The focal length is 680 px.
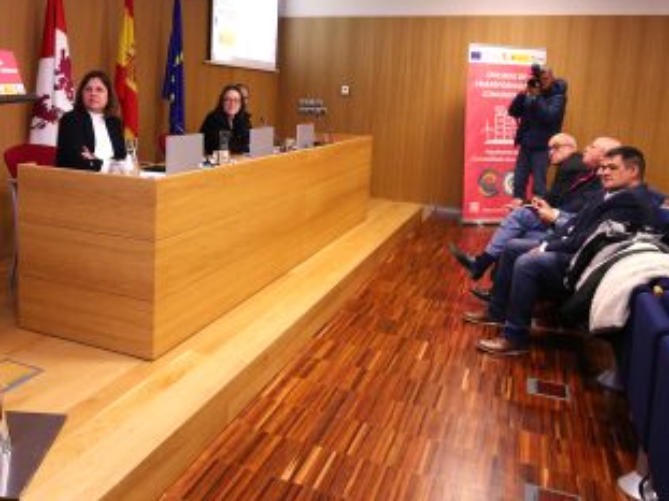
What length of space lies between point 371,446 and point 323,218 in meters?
2.66

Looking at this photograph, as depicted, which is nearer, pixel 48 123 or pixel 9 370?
pixel 9 370

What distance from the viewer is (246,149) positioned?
5282 mm

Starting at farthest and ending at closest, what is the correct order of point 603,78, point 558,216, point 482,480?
1. point 603,78
2. point 558,216
3. point 482,480

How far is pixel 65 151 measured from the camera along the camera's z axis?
350cm

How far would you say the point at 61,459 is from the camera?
7.17 feet

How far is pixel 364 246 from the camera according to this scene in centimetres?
549

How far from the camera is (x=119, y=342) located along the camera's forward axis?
3.02 meters

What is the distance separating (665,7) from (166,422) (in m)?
6.93

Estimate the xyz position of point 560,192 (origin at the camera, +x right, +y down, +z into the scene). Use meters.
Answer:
(1.52, -0.40, 4.67)

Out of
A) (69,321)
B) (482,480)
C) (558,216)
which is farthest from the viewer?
(558,216)

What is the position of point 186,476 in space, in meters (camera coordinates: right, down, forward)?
(-0.55, 0.82, 2.49)

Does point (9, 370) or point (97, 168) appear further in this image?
point (97, 168)

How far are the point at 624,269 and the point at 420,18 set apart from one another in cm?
583

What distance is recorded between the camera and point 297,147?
4.94 m

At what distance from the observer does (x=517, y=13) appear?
7563 mm

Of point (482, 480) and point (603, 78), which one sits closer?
point (482, 480)

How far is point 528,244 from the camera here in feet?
13.7

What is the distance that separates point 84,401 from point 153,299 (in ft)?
1.71

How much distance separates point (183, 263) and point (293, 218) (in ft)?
4.92

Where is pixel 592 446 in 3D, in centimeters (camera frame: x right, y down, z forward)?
(106, 81, 291)

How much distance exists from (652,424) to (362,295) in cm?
273

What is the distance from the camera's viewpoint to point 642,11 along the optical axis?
719 cm
